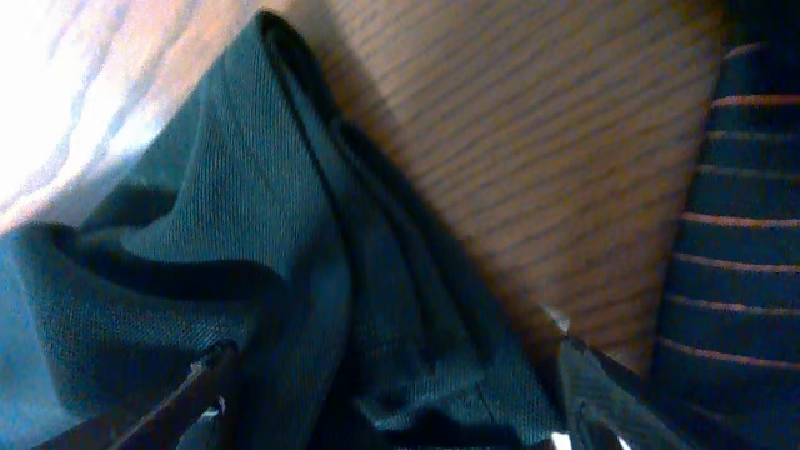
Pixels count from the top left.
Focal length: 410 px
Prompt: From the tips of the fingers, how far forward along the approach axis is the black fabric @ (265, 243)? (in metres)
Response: 0.027

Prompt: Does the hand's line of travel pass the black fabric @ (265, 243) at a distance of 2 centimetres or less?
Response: no

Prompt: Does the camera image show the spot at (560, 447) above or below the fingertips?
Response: below

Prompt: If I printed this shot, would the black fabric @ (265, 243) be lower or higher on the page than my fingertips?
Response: higher

